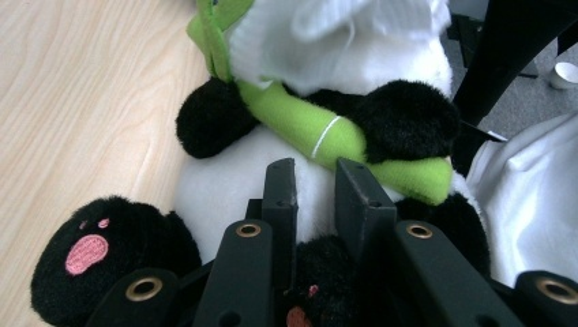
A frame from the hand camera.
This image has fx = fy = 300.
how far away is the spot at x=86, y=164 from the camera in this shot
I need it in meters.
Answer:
~0.207 meters
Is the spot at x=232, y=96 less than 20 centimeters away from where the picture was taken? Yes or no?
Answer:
yes
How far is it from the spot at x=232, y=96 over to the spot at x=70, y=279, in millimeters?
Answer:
~99 millimeters
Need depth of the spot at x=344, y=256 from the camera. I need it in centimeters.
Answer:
~8.3 centimeters
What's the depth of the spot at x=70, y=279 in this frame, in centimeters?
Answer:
~7.6 centimeters
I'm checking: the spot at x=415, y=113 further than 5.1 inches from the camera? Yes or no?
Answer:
no
